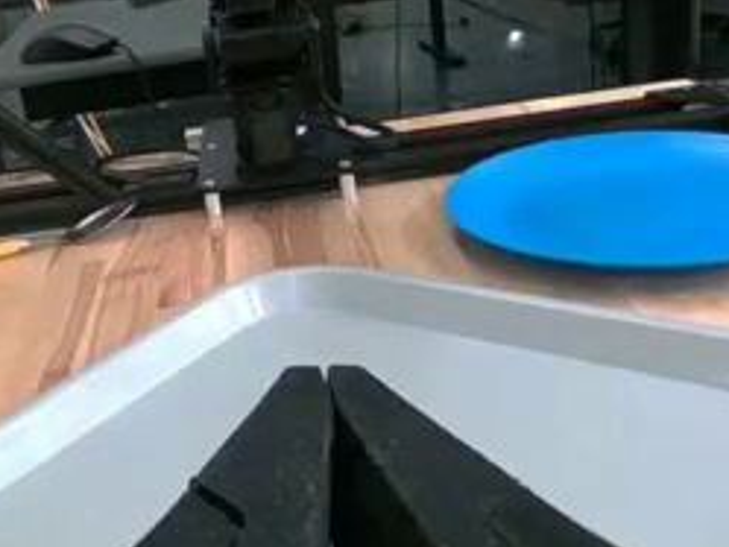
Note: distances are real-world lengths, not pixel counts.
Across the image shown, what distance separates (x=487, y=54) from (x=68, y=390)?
10.451ft

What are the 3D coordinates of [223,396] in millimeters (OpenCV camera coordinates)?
(-72, 62, 477)

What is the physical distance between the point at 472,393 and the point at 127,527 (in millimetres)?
172

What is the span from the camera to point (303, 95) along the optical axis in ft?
2.467

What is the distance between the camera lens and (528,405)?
0.447m

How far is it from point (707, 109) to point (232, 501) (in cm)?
78.4

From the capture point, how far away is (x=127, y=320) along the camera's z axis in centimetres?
56.9

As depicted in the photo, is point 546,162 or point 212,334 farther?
point 546,162

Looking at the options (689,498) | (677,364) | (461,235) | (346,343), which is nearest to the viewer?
(689,498)

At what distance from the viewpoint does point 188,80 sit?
1067 millimetres

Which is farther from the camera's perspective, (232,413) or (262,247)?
(262,247)

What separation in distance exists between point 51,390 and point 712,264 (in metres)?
0.370

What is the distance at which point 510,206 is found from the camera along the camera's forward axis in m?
0.677

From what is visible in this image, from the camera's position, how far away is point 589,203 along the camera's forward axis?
67.6 cm

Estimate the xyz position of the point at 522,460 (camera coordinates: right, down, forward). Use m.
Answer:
(0.064, 0.077, 0.409)

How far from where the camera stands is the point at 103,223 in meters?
0.721

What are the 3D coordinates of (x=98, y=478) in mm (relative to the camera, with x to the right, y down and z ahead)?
(-119, 91, 417)

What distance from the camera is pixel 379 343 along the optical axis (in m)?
0.512

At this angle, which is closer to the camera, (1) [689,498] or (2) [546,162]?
(1) [689,498]

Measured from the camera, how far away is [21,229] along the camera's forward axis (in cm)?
73.4

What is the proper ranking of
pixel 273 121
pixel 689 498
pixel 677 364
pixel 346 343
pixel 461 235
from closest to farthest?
pixel 689 498 < pixel 677 364 < pixel 346 343 < pixel 461 235 < pixel 273 121

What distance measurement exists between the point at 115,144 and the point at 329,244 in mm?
425

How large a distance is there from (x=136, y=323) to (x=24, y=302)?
96mm
